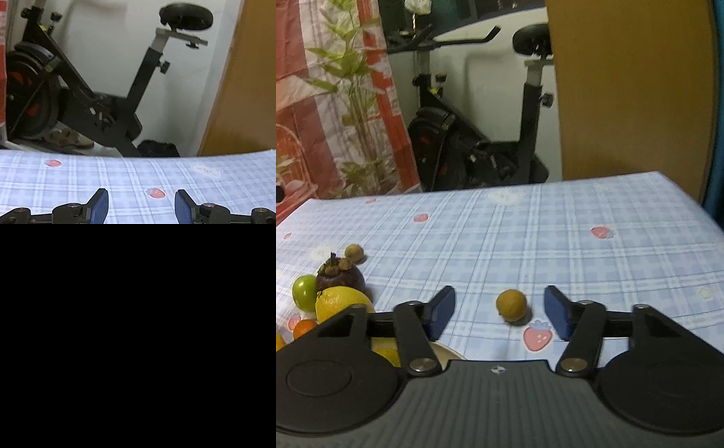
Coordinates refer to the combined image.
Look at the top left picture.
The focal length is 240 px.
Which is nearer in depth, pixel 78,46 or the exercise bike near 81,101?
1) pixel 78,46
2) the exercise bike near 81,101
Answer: 2
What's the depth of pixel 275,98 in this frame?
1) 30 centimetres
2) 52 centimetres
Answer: 2
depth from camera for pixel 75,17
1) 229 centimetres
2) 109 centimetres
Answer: 2
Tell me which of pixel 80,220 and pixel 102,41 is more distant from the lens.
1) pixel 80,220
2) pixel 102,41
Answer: 2
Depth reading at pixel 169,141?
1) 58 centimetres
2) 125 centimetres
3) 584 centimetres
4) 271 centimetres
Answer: 2
